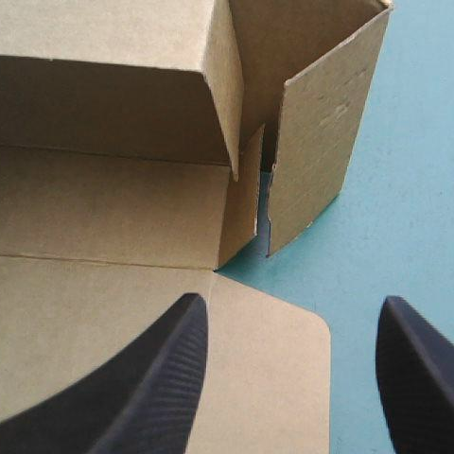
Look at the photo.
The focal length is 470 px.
1. Does aligning the hand with the box seen at 142,160 involve moving right?
No
2. Would the hand remain short of the box seen at 142,160 following a 20cm forward move along its axis?
Yes
